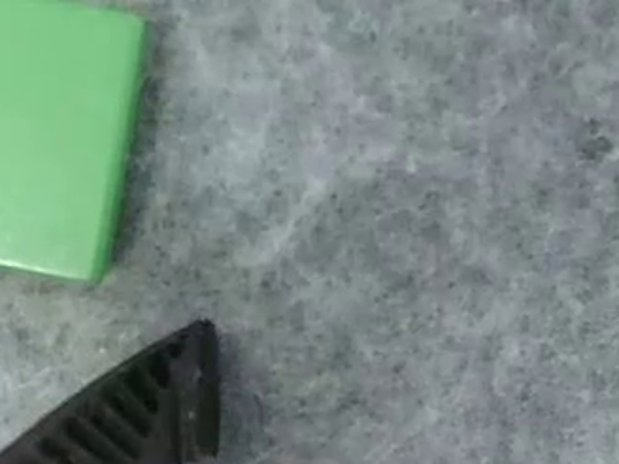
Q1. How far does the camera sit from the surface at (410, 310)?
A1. The surface at (410, 310) sits about 12.8 cm away.

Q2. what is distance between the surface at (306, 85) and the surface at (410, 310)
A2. Best guess: 3.7 cm.

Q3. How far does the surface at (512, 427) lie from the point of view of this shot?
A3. About 13.4 cm.

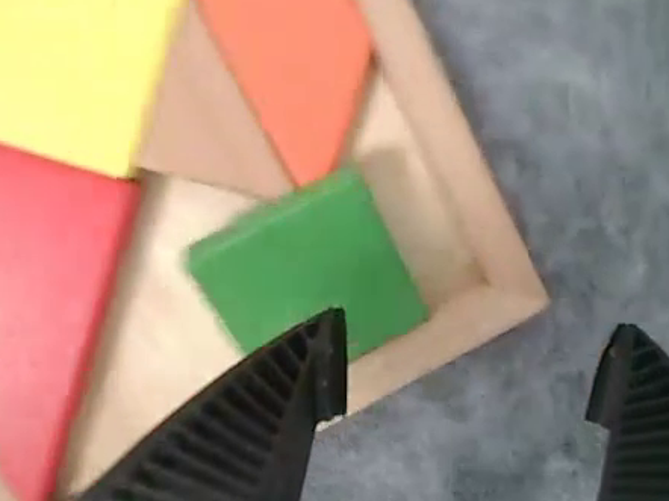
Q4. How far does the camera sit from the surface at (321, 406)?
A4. The surface at (321, 406) sits about 11.2 cm away.

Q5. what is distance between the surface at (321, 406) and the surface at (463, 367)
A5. Best guess: 4.8 cm.

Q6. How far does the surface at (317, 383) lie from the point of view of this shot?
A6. About 11.1 cm.

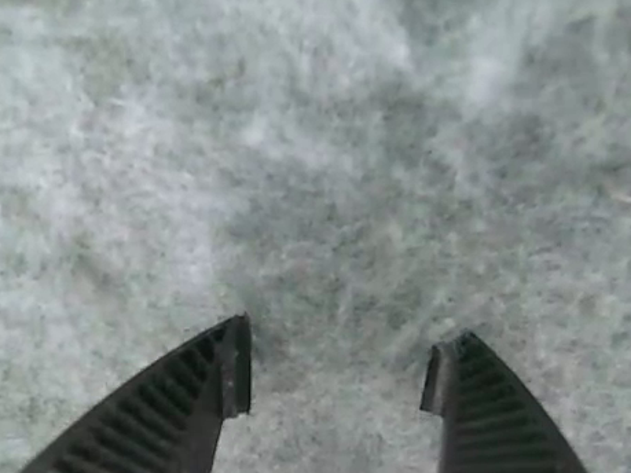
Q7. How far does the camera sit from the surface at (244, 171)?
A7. The surface at (244, 171) sits about 10.7 cm away.

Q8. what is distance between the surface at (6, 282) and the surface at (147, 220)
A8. Best guess: 3.0 cm.

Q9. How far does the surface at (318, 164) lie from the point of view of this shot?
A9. About 10.7 cm.

